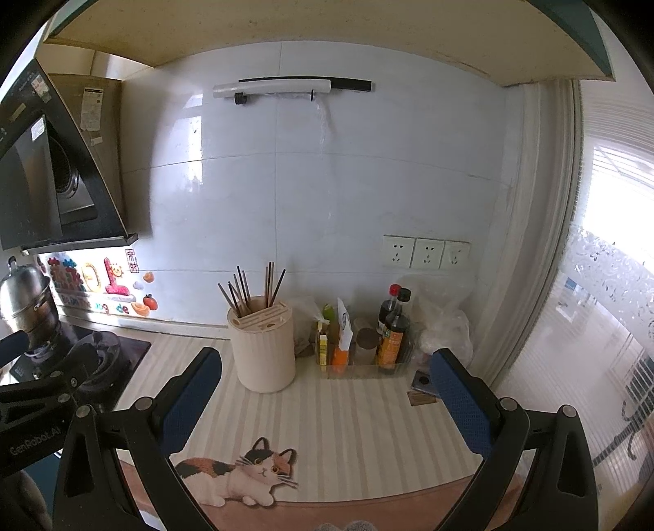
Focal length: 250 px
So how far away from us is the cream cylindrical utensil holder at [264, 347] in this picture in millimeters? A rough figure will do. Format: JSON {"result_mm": 363}
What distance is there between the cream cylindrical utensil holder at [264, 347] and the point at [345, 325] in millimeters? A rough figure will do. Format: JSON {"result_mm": 143}
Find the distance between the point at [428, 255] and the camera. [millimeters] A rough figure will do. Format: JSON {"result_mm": 465}
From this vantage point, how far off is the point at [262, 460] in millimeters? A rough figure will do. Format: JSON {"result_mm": 289}
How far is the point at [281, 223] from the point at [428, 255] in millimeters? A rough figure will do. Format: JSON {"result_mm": 281}
